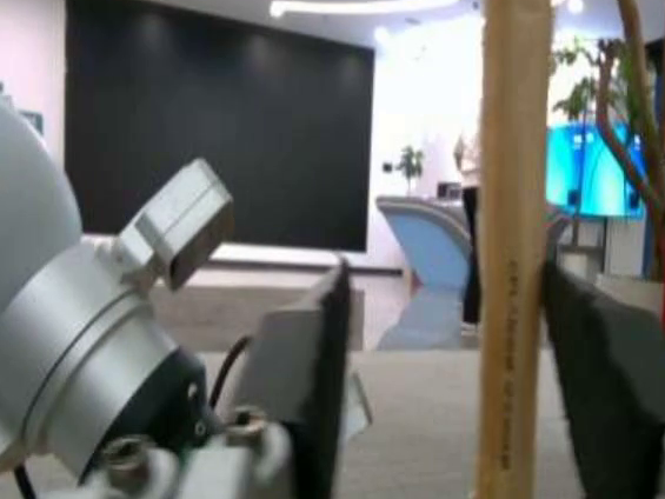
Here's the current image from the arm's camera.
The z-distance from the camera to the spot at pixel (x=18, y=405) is 24.6 cm.
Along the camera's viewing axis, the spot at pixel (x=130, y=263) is 26.8 cm out.
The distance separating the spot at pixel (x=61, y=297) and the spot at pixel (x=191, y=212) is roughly 6.1 cm.
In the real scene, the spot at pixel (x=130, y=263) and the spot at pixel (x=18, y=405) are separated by 6.1 cm, point to point.
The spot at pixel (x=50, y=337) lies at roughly 24.7 cm from the camera.
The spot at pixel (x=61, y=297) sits 25.3 cm from the camera.
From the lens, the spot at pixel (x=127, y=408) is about 24.4 cm away.
